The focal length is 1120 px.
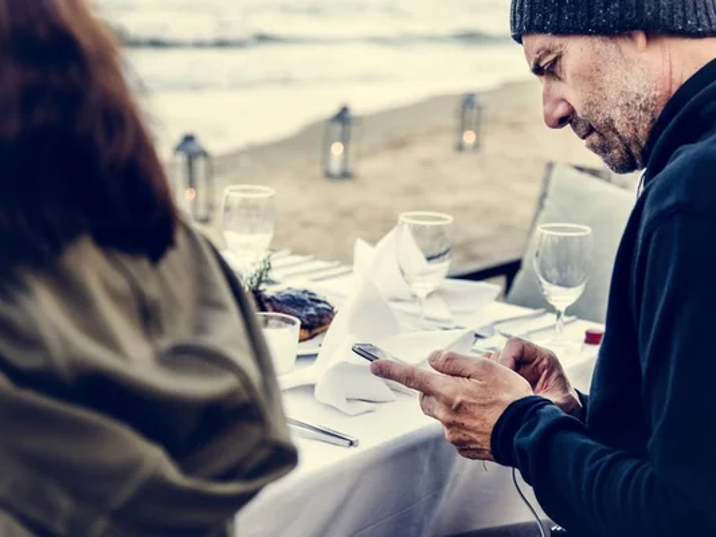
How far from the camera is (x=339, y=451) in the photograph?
5.04ft

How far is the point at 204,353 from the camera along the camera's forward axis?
96 cm

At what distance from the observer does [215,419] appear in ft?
3.14

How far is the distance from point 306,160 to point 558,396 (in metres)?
12.2

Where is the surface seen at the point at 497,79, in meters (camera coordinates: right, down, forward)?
(2.54, -3.44, 20.37)

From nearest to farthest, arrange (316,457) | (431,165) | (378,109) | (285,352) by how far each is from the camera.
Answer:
(316,457) → (285,352) → (431,165) → (378,109)

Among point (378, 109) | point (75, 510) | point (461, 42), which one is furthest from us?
point (461, 42)

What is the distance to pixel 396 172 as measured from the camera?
1302 cm

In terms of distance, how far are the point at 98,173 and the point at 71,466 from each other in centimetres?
23

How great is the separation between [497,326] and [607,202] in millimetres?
1161

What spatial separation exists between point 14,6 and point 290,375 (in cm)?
101

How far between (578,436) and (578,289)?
696 mm

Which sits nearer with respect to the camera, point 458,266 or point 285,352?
point 285,352

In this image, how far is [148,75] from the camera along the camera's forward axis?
675 inches

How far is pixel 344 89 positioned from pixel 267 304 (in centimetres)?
1693

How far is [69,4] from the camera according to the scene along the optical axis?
0.91 meters

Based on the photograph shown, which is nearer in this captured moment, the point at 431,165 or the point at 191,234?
the point at 191,234

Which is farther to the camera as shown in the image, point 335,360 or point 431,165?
point 431,165

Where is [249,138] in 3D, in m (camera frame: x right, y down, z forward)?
(-1.52, -1.81, 15.61)

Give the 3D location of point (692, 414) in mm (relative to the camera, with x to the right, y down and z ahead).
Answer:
(374, 163, 1253)

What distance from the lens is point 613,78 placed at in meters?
1.63

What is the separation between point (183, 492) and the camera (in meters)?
0.93

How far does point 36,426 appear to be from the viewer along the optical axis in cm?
87
